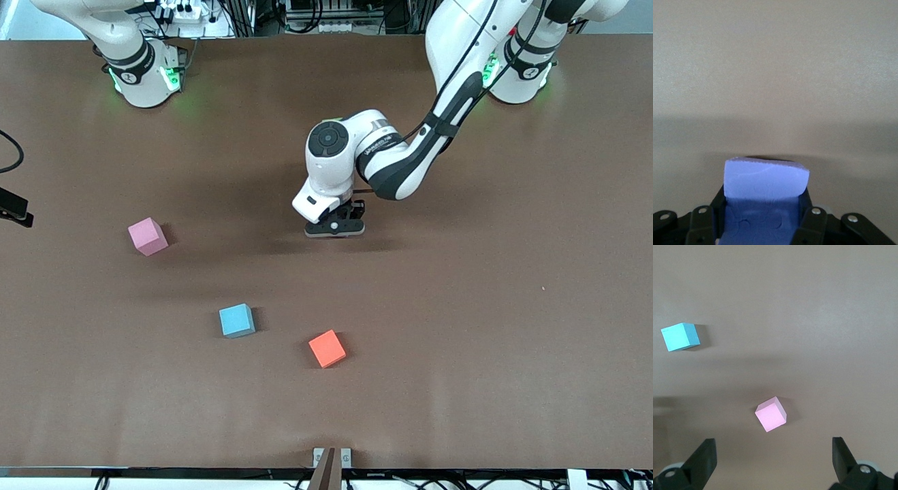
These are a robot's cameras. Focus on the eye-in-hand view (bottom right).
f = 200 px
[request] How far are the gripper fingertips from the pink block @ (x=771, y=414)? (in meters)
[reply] 0.349 m
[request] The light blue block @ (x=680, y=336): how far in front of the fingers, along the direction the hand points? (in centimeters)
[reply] 34.6 cm
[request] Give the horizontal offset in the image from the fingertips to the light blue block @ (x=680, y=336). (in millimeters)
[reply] Left: 257 mm
